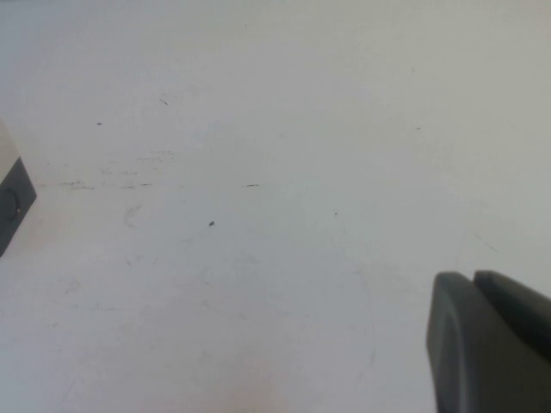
distance from camera to the spot at pixel (172,114)?
Answer: Roughly 18.1 inches from the viewpoint.
From where the camera stands, is the spot at pixel (510,24) or the spot at pixel (173,297) closer?
Answer: The spot at pixel (173,297) sits closer.
So which is further, the spot at pixel (308,280) or the spot at pixel (490,166)?
Answer: The spot at pixel (490,166).
Is the spot at pixel (307,199) more distant from the camera than 30 inches? True or false?
Answer: False.
